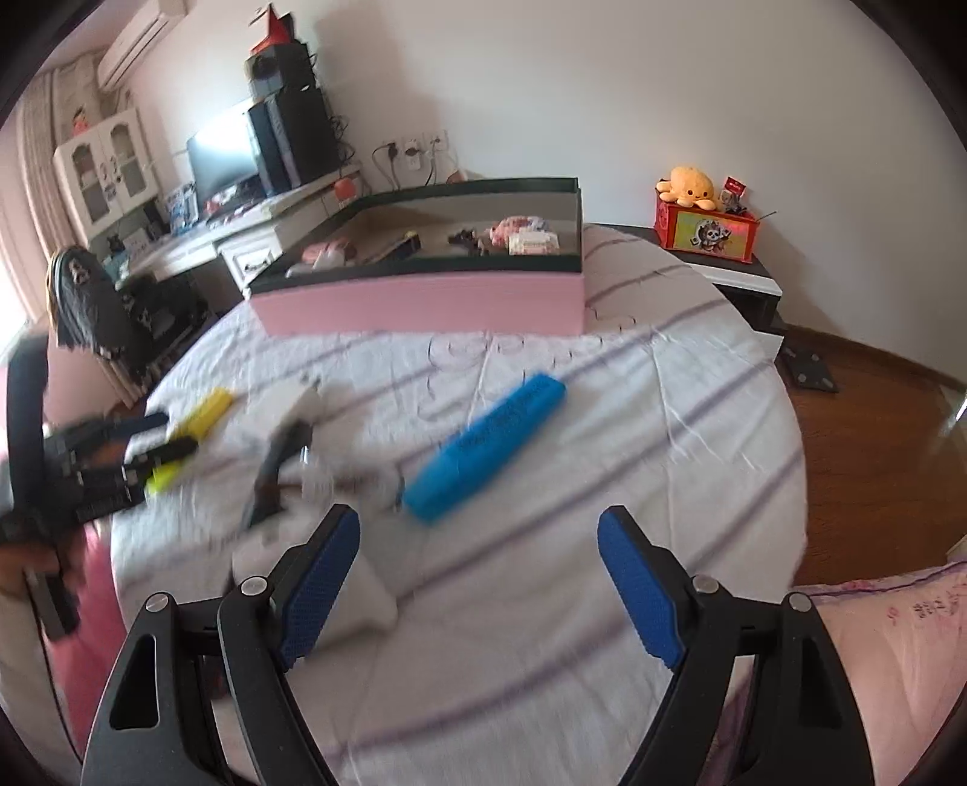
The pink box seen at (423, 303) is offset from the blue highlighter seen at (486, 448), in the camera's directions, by 4.1 cm left, 9.3 cm up and 7.8 cm forward.
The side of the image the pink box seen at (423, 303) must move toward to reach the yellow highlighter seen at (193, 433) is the left.
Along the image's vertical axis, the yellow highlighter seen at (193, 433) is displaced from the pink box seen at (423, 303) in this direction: down.
